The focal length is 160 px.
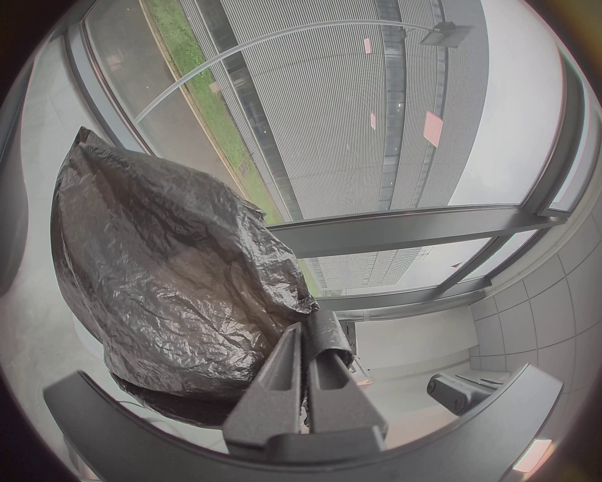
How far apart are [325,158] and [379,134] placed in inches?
8.90

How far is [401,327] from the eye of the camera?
1880 mm

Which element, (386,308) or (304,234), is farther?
(386,308)

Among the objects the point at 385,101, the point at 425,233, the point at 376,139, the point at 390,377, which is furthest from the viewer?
the point at 390,377

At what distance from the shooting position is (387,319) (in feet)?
6.459

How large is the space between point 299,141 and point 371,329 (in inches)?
90.79

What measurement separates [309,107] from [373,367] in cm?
263.2

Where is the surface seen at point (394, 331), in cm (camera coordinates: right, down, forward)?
(129.3, 123.1, 187.6)

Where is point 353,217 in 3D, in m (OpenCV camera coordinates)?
(0.251, -0.114, 0.754)

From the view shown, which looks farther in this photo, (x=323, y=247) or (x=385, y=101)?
(x=323, y=247)

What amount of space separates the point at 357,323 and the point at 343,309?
1.297ft

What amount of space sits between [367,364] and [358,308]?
81.2 centimetres

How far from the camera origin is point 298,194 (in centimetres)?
73.0

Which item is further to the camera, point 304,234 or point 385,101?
point 304,234

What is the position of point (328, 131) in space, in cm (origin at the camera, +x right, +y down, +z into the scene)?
(9.8, -39.1, 50.8)

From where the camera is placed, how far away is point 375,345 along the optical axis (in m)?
1.827

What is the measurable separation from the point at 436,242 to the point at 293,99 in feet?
2.730

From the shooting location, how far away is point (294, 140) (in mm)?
539

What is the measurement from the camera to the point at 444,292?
5.476ft

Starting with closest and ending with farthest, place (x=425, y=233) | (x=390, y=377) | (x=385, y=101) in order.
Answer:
1. (x=385, y=101)
2. (x=425, y=233)
3. (x=390, y=377)

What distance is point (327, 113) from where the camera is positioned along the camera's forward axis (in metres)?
0.454

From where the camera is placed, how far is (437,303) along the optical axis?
1801mm

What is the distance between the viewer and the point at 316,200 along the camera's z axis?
75.2 cm
